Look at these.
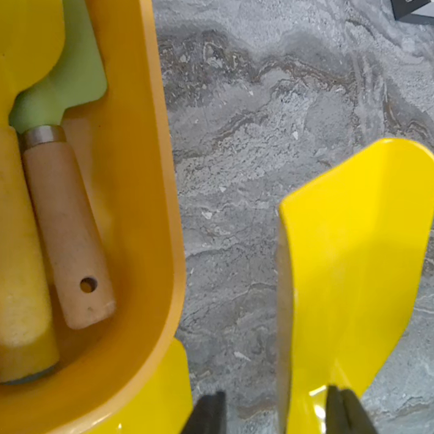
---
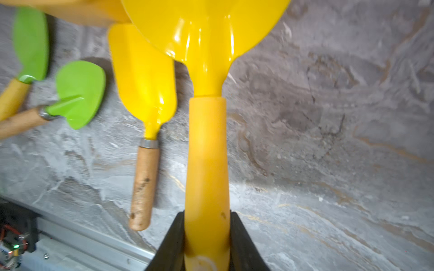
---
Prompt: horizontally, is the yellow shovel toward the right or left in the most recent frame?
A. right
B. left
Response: B

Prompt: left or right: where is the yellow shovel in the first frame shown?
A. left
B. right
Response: B

